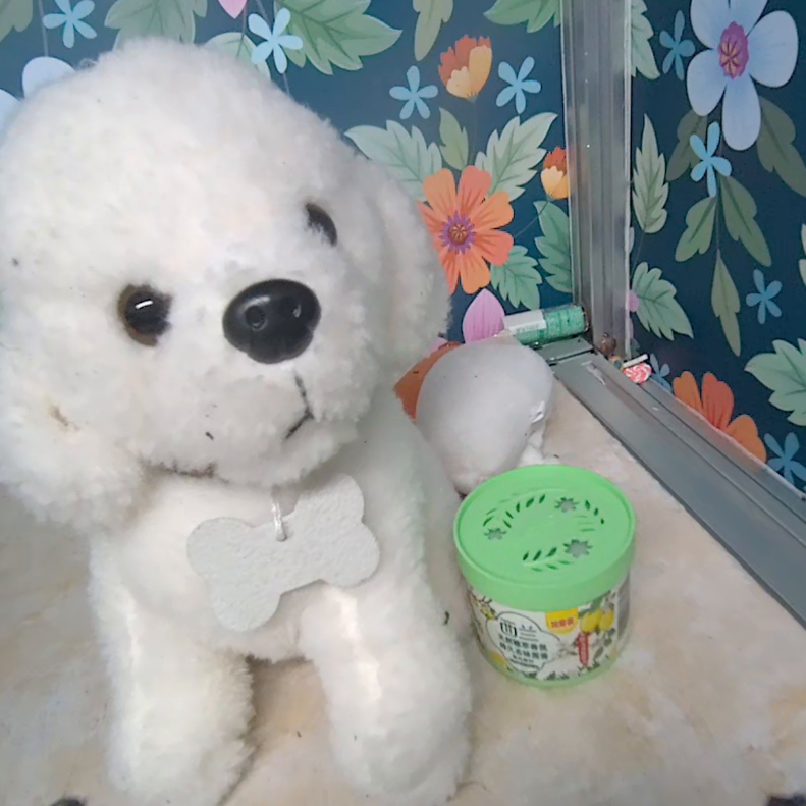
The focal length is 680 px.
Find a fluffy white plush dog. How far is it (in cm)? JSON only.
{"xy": [229, 399], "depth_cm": 16.0}
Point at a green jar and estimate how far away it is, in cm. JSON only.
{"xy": [544, 568], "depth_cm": 23.8}
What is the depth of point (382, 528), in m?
0.210
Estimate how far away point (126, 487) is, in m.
0.186
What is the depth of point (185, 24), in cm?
39.7
